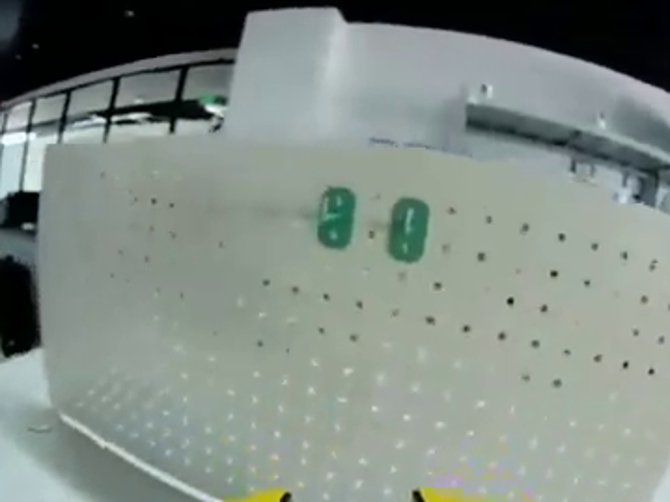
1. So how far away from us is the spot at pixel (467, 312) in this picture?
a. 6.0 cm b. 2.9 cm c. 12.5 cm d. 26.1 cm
d
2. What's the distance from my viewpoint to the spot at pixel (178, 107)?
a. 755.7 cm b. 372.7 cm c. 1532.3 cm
b
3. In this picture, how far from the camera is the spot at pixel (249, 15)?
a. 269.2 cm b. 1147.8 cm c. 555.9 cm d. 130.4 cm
a
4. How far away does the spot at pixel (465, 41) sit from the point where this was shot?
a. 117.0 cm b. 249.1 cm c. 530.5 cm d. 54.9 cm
b
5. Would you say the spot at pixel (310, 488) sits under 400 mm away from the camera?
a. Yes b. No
a
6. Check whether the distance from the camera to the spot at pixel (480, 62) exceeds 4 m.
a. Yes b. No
b
